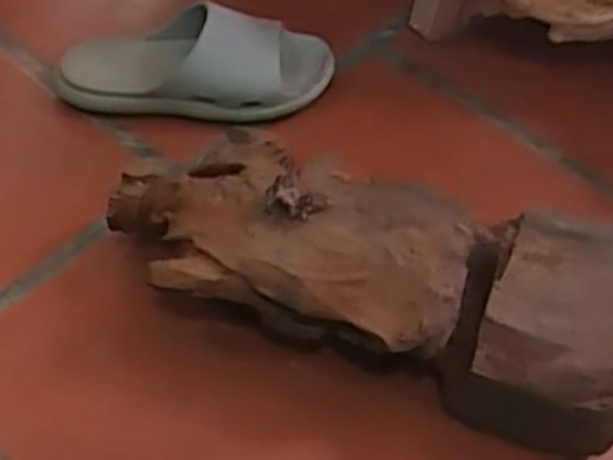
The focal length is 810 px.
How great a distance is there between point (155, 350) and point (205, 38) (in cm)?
30.1

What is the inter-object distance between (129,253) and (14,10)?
38.3 centimetres

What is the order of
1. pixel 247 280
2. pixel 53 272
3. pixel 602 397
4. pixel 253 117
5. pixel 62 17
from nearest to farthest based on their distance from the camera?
1. pixel 602 397
2. pixel 247 280
3. pixel 53 272
4. pixel 253 117
5. pixel 62 17

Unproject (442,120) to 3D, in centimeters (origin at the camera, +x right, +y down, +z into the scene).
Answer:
(12.3, -9.9, 74.2)

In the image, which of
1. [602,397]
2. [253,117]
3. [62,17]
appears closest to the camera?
[602,397]

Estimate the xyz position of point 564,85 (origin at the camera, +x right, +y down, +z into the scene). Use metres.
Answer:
(0.233, -0.130, 0.747)

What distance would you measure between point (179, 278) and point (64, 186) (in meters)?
0.181

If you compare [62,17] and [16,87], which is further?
[62,17]

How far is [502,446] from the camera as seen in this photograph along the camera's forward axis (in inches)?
21.58

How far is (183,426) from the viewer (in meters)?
0.553

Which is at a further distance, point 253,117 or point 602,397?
point 253,117

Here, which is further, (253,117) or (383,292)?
(253,117)

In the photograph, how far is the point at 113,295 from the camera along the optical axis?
0.596 meters

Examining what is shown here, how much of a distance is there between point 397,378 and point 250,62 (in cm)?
33.1

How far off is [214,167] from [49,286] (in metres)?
0.154

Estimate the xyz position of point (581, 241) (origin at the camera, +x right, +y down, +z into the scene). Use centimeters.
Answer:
(18.1, 0.7, 54.5)

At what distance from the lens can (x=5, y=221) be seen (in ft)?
2.082

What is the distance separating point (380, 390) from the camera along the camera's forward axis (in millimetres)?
572

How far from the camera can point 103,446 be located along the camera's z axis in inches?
21.28

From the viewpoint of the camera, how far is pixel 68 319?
0.585m

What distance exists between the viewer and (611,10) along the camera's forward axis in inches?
27.67

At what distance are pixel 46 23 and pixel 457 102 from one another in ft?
1.438

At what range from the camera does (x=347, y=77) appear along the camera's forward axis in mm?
775
